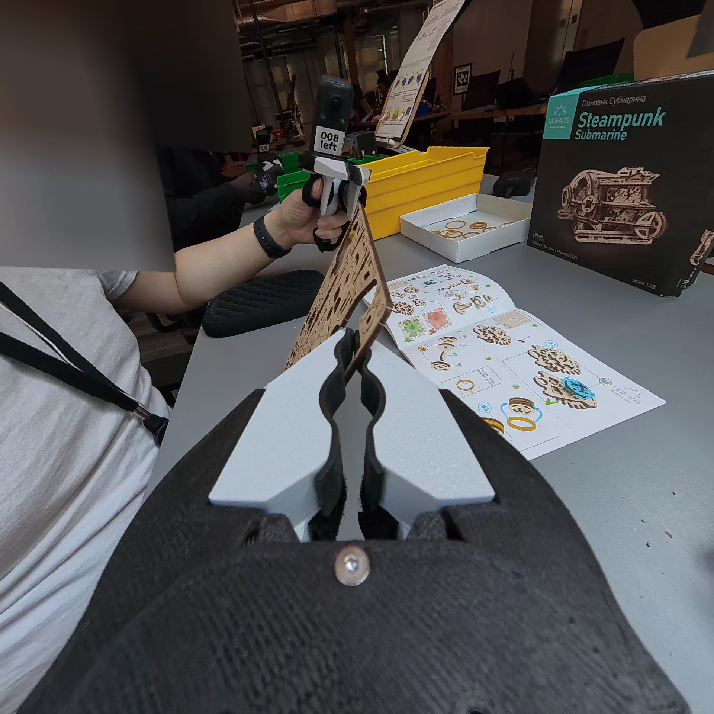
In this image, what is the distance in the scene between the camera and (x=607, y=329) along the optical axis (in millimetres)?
282

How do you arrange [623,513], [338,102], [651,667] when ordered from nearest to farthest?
[651,667] < [623,513] < [338,102]

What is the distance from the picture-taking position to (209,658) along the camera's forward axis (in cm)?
4.1

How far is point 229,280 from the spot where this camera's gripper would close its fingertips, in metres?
0.403

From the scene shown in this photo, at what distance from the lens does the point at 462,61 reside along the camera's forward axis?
477.9 cm

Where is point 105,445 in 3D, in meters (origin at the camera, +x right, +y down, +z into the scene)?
(-0.241, 0.085, 0.287)

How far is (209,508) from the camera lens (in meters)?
0.063

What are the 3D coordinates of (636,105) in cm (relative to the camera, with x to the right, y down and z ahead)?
(25.0, -22.5, 26.9)

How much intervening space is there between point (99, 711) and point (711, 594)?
231mm

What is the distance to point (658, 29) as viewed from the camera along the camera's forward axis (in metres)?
1.353

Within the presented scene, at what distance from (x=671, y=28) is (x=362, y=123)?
4481 millimetres

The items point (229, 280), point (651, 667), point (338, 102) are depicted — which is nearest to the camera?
point (651, 667)

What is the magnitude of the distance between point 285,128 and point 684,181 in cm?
552.8

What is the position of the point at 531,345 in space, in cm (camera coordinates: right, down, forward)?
(16.3, -1.1, 28.1)

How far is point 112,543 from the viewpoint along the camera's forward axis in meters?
0.268

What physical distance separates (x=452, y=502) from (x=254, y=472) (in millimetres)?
45

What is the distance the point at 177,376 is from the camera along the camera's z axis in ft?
1.741

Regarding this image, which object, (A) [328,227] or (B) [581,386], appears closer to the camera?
(B) [581,386]

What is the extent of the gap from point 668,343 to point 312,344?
300 mm

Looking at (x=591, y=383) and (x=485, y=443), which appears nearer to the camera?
(x=485, y=443)

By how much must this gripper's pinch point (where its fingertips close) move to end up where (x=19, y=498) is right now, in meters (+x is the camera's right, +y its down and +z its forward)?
(-0.247, 0.117, 0.067)

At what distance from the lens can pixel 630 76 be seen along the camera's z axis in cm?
161.4

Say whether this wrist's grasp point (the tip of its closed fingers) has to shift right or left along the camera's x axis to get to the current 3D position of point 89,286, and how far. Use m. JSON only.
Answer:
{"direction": "left", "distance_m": 0.293}

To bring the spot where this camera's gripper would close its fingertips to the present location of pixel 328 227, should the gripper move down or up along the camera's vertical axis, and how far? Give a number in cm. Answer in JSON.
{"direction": "up", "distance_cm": 16.5}

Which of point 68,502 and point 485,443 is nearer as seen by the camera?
point 485,443

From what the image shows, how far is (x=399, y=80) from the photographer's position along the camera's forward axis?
1.160 m

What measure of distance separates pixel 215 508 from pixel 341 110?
0.472 metres
